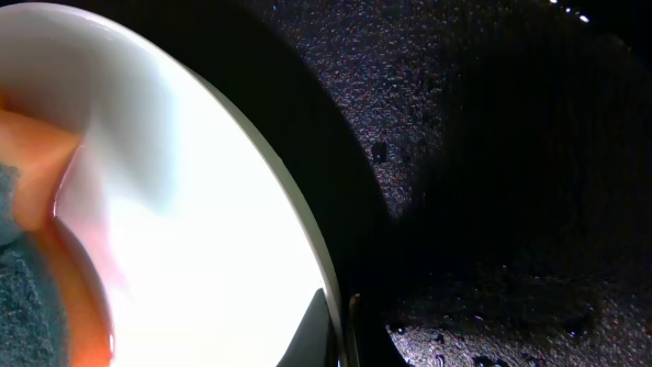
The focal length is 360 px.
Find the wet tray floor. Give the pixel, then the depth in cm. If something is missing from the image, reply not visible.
<510, 209>, 8 centimeters
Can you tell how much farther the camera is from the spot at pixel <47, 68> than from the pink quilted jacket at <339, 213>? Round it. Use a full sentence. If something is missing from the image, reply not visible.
not visible
